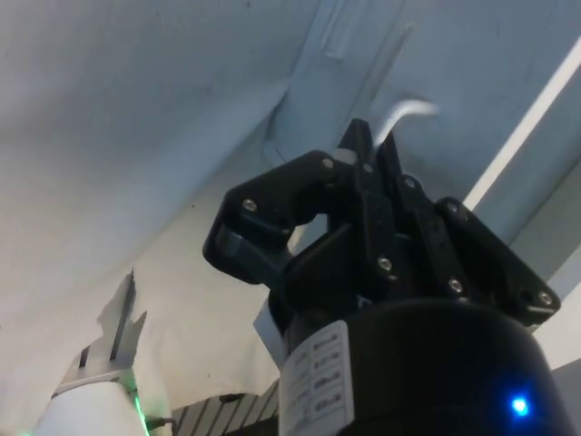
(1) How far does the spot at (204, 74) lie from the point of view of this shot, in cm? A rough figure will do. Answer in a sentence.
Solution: The z-distance from the camera to the spot at (204, 74) is 51 centimeters.
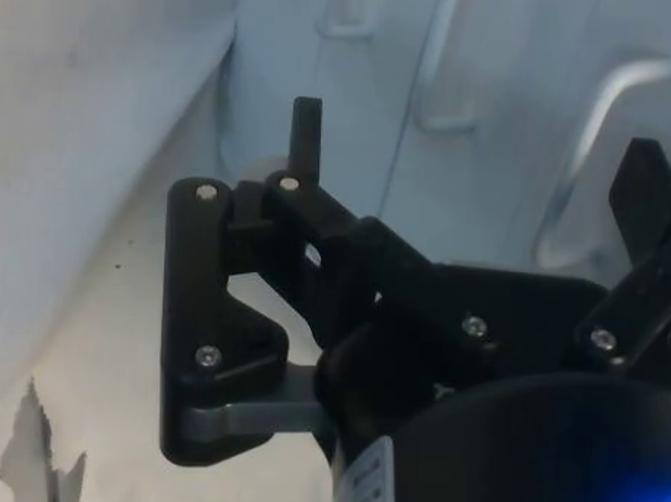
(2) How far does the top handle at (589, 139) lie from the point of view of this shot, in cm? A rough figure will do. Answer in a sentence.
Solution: The z-distance from the camera to the top handle at (589, 139) is 26 centimeters.
